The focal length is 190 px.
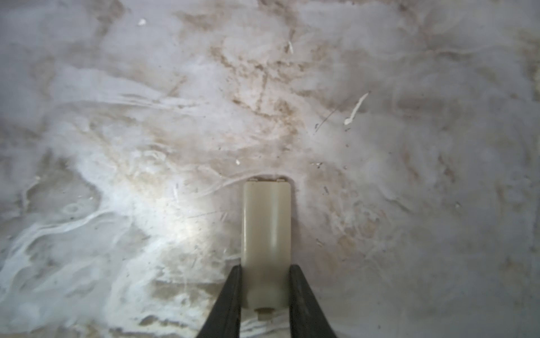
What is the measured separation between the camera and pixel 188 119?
3.69 inches

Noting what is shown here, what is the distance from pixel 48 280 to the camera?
0.318ft

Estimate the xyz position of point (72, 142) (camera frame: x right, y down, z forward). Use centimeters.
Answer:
(-9.4, -1.1, 9.3)

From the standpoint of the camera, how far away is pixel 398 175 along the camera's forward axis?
3.91 inches

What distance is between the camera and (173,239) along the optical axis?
0.097m

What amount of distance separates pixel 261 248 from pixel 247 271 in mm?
12

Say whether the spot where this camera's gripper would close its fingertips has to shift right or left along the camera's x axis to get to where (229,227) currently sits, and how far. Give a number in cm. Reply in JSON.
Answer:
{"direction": "left", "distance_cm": 1.8}

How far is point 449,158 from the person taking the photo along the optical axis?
10.0 cm

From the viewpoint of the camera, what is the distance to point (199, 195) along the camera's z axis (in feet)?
0.316

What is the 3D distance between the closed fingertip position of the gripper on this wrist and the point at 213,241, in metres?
0.030

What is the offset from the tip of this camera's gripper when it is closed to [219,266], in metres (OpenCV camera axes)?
(-0.023, -0.002, 0.005)

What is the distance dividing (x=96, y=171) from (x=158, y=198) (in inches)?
1.28

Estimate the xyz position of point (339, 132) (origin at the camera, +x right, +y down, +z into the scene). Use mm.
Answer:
(38, -16, 97)

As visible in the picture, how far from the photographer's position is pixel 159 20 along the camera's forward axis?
90 mm

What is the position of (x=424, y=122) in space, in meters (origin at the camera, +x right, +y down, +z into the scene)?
(0.082, -0.022, 0.098)

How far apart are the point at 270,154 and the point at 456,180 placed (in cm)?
10.0

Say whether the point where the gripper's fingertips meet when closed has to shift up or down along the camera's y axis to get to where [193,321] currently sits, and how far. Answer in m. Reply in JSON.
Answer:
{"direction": "down", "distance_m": 0.026}

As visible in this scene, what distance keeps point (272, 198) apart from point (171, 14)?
95 millimetres

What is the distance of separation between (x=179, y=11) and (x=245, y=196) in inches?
3.48

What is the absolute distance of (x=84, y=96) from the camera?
0.300 feet

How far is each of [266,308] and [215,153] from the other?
0.073 metres

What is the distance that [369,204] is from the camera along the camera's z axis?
10.0 cm
